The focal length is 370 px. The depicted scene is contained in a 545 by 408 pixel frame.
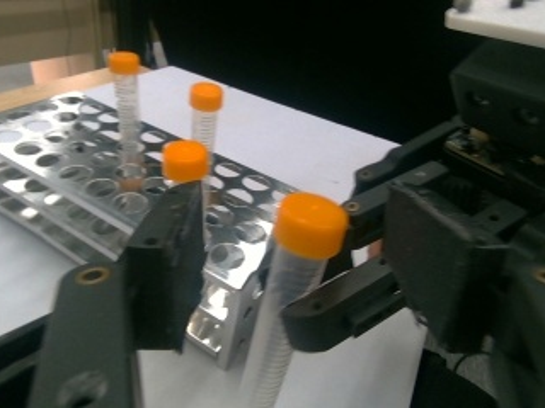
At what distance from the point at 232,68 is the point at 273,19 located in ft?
0.791

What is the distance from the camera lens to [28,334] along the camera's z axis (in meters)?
0.065

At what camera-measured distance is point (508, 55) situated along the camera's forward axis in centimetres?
14.0

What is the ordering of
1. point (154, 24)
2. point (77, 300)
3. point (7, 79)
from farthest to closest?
1. point (7, 79)
2. point (154, 24)
3. point (77, 300)

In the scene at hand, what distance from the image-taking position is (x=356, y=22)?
100.5 centimetres

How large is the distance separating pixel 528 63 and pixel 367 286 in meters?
0.098

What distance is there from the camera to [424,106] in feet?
3.297

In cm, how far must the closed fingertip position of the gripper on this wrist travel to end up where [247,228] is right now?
10.5

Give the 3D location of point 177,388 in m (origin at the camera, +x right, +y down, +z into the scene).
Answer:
(-0.053, 0.104, 0.205)

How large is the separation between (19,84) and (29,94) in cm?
185.6

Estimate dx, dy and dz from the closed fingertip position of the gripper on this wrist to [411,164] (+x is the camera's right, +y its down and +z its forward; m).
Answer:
(0.058, -0.020, 0.059)

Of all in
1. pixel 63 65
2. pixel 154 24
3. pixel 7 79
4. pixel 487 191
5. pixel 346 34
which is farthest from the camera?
pixel 7 79

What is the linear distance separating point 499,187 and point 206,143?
0.171 meters

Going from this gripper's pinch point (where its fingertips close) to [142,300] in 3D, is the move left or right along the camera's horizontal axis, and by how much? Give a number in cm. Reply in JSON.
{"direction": "left", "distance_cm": 3.2}

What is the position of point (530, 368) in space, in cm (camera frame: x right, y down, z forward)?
(4.3, 2.7, 6.3)

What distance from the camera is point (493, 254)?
6.9 centimetres

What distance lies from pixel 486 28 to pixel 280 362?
143 mm

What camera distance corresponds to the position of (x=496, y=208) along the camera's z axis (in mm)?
136

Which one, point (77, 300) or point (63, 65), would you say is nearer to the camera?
point (77, 300)

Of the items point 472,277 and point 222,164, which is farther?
point 222,164

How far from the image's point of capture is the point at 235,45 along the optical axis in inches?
49.27

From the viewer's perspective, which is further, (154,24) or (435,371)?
(154,24)

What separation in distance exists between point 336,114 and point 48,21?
1206 millimetres

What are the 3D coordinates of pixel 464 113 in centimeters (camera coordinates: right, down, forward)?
(8.2, -3.9, 16.2)

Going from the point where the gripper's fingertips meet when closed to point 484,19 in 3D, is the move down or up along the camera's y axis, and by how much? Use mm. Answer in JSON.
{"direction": "up", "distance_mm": 69}

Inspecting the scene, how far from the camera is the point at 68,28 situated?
1492mm

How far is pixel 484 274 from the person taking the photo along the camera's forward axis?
0.231ft
